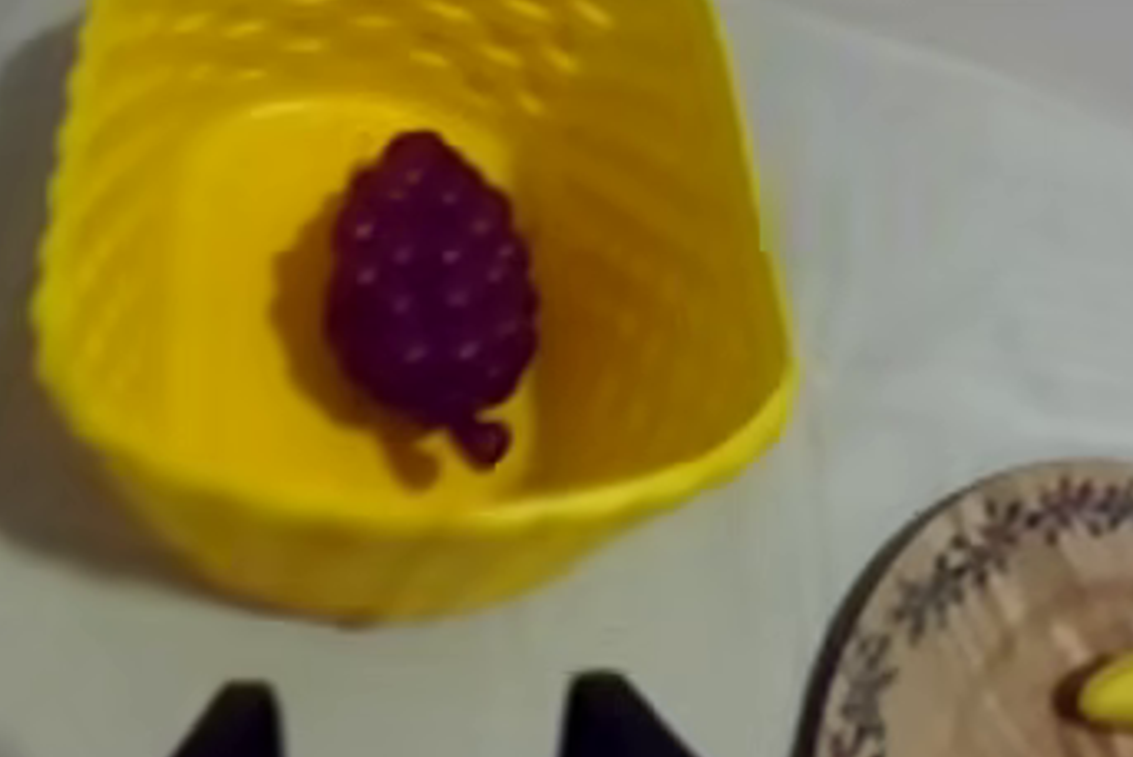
How far should the jaws open to grab the grapes at [431, 279]?
Answer:
About 6.9 centimetres
longest dimension the grapes at [431, 279]
Answer:
About 9.9 centimetres
In terms of distance to the camera, which is greater: the grapes at [431, 279] or the yellow basket at [269, 540]?
Answer:
The grapes
